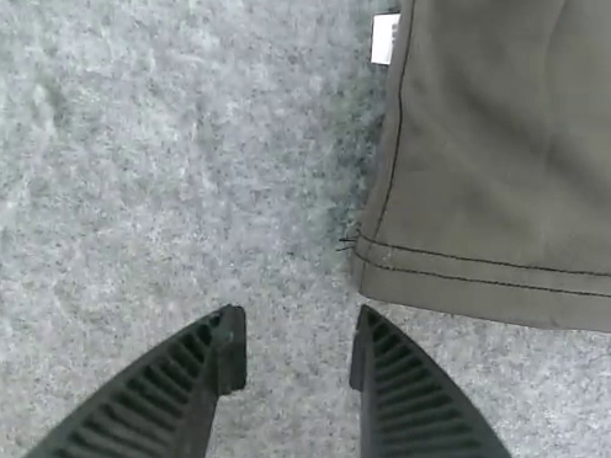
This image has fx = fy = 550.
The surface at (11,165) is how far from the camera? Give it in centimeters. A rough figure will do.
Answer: 18
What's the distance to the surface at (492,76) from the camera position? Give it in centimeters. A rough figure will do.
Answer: 17
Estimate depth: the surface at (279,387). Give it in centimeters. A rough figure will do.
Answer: 20
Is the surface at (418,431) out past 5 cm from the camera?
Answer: yes
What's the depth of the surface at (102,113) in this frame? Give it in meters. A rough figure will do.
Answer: 0.18
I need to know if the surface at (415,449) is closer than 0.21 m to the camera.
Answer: yes
